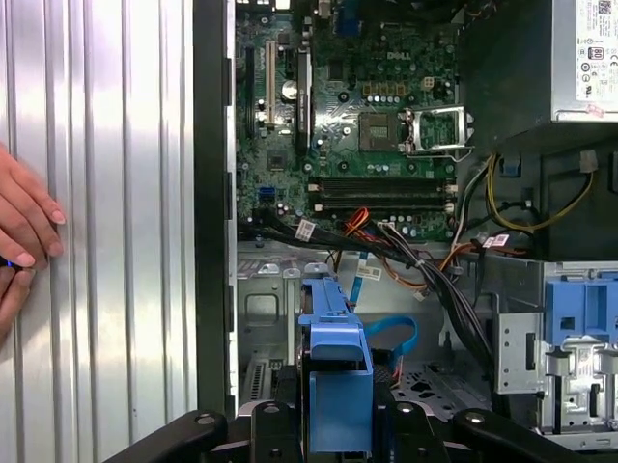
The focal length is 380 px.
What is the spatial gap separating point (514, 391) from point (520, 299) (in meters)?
0.071

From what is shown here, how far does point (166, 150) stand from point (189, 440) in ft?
1.227

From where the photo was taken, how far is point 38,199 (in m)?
0.396

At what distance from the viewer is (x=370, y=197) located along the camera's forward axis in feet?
1.338

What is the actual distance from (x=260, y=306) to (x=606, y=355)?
31.0 centimetres

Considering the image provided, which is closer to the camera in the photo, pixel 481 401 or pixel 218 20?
pixel 218 20

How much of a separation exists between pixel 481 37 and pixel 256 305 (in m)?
0.362

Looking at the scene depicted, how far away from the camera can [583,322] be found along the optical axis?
10.79 inches

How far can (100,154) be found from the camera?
413 millimetres

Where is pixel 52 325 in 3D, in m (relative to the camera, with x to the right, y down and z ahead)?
(-0.278, 0.098, 0.415)

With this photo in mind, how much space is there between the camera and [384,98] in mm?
411

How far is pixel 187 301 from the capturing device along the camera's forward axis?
1.384 ft

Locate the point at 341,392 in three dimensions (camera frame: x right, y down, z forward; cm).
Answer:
(1.1, 5.1, 12.4)

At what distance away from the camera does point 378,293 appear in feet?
1.433

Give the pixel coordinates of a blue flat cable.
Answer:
(412,338)

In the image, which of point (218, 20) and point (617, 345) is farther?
point (617, 345)

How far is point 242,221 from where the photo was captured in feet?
1.289

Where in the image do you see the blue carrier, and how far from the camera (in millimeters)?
[338,381], 124 millimeters

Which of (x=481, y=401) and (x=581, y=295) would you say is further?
(x=481, y=401)
